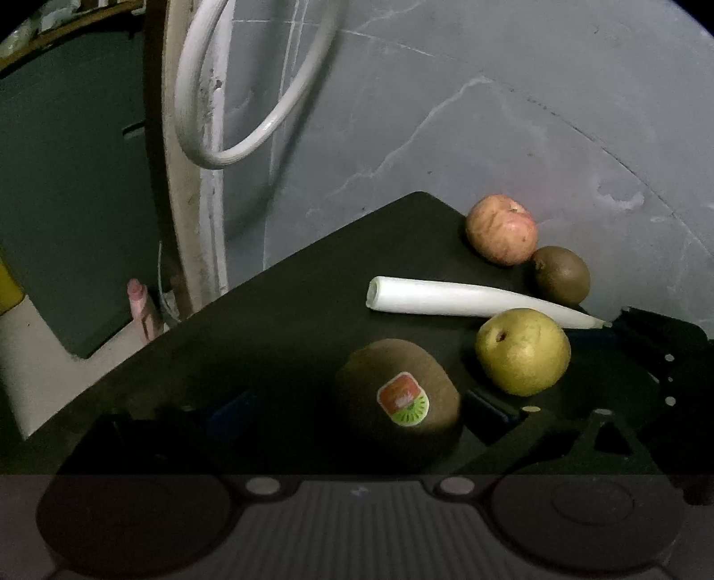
Q1. From the surface at (325, 324), how far is the surface at (276, 341) (millimeters)? Tell me briefly.
A1. Roughly 31 millimetres in a straight line.

Q2. Depth to the surface at (325, 324), please. Give it in millimeters. Tell me briefly.
A2. Roughly 193 millimetres from the viewpoint.

Q3. What's the camera depth reading for the surface at (444, 321) (millimeters)? Answer in a sentence.
A3. It's about 220 millimetres away.

